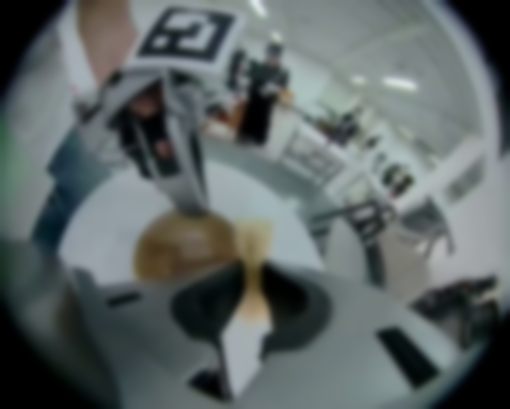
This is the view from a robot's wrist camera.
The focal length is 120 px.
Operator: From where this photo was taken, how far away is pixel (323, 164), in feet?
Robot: approximately 5.4 ft
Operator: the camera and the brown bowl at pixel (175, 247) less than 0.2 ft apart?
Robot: nope
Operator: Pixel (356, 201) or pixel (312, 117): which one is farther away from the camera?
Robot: pixel (312, 117)
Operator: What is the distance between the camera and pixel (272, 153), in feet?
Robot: approximately 6.1 ft
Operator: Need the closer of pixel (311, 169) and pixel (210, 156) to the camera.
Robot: pixel (210, 156)
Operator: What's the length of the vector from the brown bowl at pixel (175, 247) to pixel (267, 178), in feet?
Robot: approximately 3.9 ft
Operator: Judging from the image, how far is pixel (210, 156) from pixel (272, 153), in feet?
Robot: approximately 3.4 ft
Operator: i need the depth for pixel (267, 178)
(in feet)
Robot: approximately 4.1 ft
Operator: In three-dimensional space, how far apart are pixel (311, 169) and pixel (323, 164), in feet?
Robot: approximately 1.4 ft
